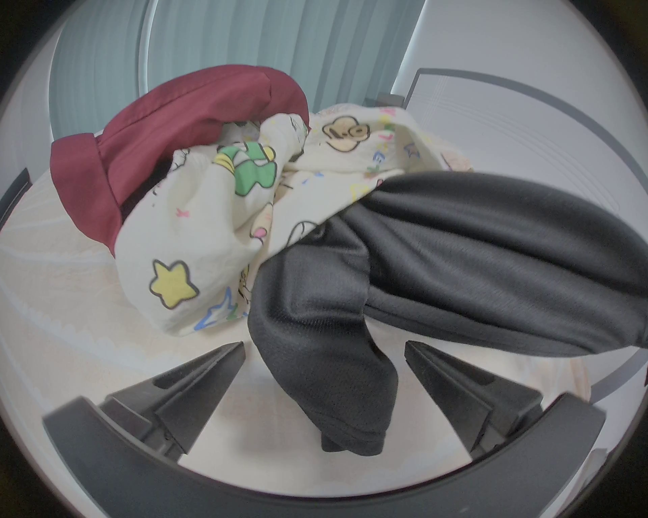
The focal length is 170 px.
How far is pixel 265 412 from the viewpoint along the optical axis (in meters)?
0.072

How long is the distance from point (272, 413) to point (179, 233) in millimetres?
102

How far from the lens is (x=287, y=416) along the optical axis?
73 millimetres

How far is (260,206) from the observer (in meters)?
0.092

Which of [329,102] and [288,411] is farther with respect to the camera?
[329,102]

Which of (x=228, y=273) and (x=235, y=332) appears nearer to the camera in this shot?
(x=228, y=273)

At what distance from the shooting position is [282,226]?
92mm

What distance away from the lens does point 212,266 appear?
0.066 metres

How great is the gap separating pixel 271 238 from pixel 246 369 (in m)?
0.076

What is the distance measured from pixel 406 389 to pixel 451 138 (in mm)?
855

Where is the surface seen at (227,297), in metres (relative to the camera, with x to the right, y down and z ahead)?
(-0.047, 0.019, 0.079)

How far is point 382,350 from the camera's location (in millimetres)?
108

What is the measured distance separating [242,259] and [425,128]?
1003 millimetres

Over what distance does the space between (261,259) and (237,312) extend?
3.4 cm

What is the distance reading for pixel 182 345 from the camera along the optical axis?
8.0cm

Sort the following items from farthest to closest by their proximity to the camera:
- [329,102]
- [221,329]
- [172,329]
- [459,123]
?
[329,102] > [459,123] > [221,329] > [172,329]

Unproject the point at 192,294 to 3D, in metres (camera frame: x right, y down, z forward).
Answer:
(-0.056, 0.015, 0.063)

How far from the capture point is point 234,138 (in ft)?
0.375

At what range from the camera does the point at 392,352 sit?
0.108 m

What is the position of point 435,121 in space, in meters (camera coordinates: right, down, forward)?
(0.512, -0.623, 0.577)

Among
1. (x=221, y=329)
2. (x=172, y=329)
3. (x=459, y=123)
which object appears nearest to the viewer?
(x=172, y=329)

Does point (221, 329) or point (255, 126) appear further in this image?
point (255, 126)

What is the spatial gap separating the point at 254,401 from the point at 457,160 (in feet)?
2.504
